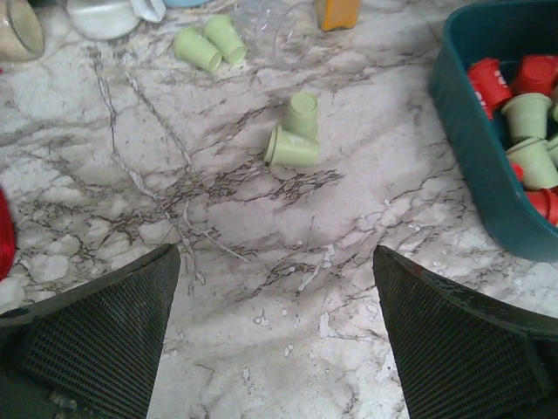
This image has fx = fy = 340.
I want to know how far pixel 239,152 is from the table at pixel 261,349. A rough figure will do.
Around 0.17 m.
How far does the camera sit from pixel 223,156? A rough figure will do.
Roughly 0.32 m.
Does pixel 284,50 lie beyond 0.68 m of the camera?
No
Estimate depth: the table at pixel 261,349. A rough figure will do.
0.25 m from the camera.
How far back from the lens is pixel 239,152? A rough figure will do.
0.32 m or so.
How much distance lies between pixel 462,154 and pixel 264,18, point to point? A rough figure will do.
About 0.25 m apart.
